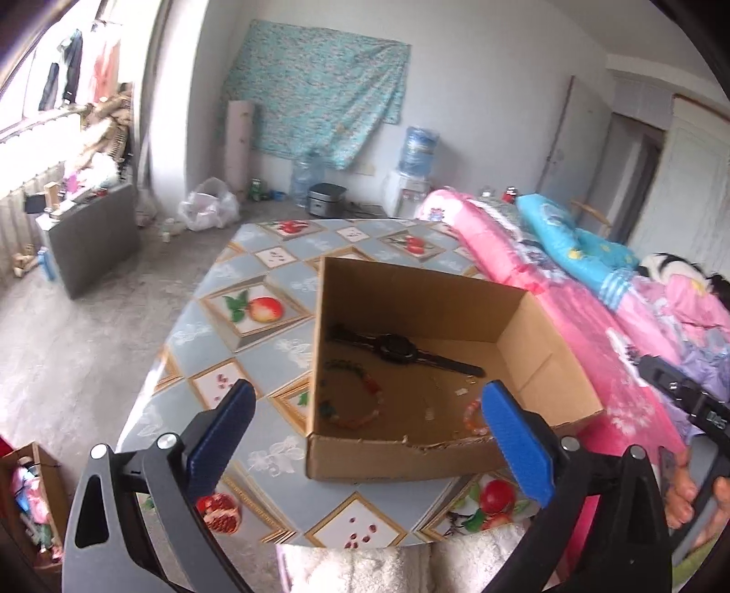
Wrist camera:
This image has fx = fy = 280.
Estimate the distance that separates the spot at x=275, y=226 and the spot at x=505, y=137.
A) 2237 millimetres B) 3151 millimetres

A)

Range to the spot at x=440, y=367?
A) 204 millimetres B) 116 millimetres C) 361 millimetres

C)

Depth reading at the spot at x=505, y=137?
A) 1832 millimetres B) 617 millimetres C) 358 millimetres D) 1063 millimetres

A)

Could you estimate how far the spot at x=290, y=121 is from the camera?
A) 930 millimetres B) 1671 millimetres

B)

